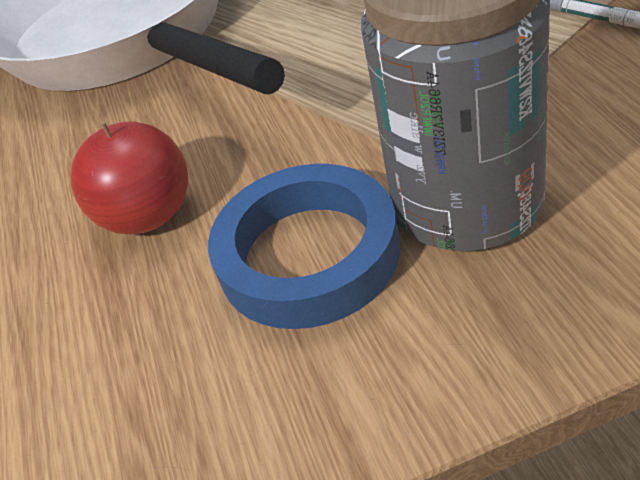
Query: farther from camera: pixel (x=369, y=22) or pixel (x=552, y=101)?
Result: Farther: pixel (x=552, y=101)
Query: Please report the distance between the lens and pixel (x=40, y=470). Roughly is fine.
Result: Looks like 37cm.
Query: If I'm looking through this camera, how far away is pixel (x=408, y=114)? Roughly is fine.
Result: 35cm, roughly.
